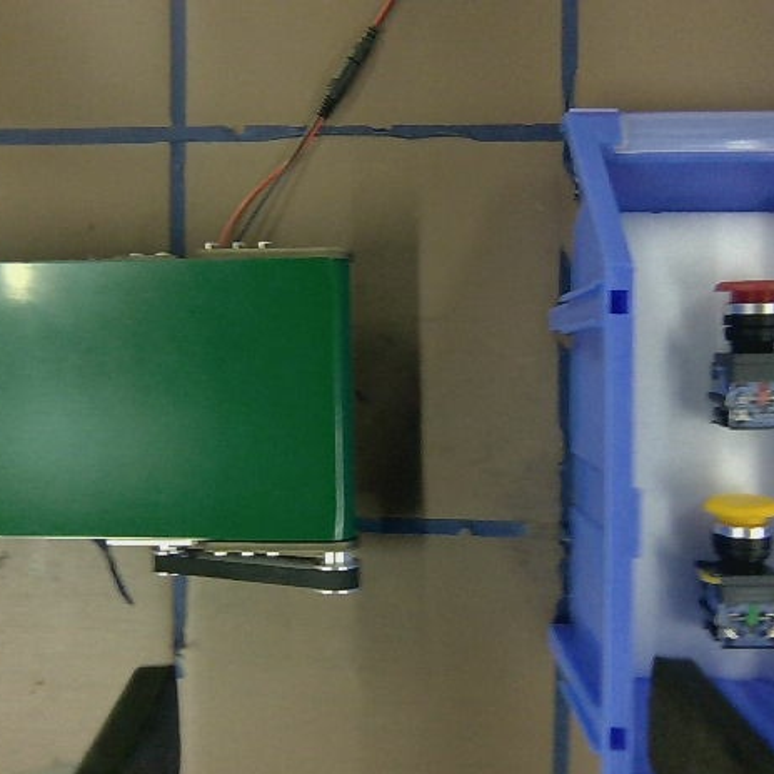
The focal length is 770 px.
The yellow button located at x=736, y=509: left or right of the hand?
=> Right
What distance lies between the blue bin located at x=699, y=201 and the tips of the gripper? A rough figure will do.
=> Approx. 36 centimeters
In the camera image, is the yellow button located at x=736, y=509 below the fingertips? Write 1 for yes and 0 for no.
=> 0
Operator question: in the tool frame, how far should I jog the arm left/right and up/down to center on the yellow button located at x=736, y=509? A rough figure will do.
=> Right: 19 centimeters / down: 2 centimeters
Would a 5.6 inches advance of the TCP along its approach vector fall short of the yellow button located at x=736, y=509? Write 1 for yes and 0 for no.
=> 1
